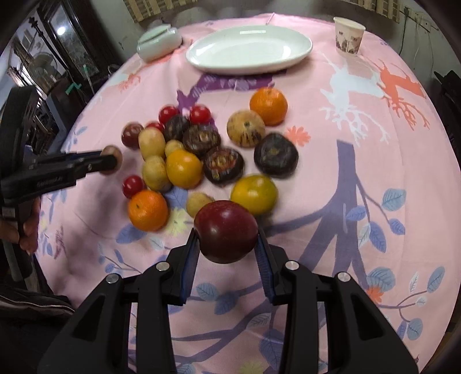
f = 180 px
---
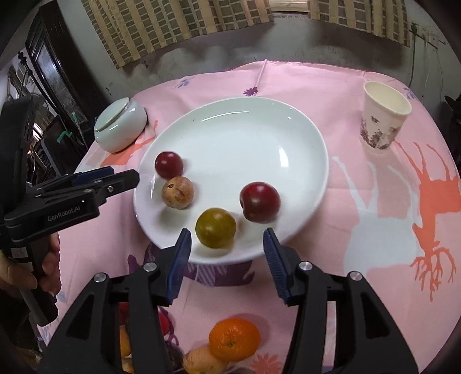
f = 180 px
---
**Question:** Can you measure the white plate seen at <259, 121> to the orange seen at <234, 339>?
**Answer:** 10.8 in

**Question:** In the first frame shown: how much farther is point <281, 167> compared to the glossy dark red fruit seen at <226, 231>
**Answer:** 2.3 in

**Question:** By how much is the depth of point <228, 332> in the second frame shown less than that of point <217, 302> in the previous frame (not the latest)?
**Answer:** 1.2 in

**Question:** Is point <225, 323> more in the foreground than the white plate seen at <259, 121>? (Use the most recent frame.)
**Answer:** yes

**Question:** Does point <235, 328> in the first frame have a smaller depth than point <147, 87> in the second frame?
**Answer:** yes

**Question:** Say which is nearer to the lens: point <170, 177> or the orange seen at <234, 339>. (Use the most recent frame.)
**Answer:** the orange seen at <234, 339>

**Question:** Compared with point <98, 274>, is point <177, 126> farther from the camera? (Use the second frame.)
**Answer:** yes

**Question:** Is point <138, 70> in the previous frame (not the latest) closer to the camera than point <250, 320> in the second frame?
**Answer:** no

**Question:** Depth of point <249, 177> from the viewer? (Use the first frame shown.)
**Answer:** 6.0 in

